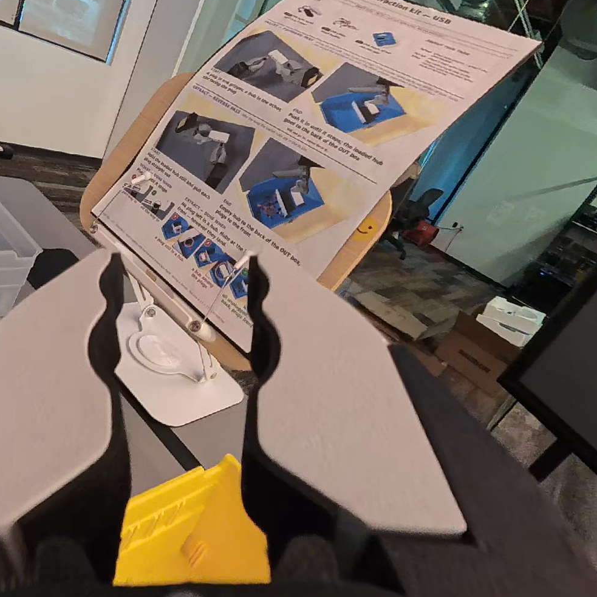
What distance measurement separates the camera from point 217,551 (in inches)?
15.95

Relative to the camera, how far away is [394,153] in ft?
1.585

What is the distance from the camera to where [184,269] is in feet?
1.664

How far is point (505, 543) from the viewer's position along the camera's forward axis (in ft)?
0.228

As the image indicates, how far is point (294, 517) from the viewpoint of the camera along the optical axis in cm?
7.2

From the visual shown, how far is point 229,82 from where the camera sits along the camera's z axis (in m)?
0.553
